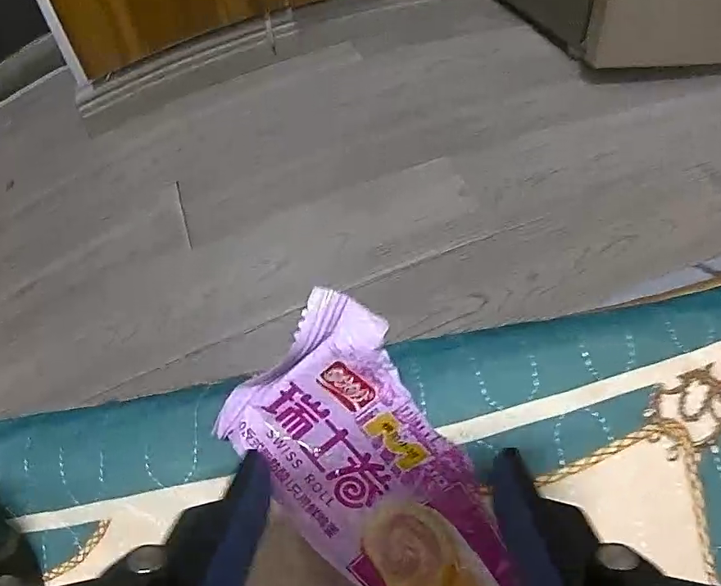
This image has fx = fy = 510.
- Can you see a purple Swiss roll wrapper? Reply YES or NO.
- YES.
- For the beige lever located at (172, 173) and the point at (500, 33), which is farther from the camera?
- I can't see the beige lever here.
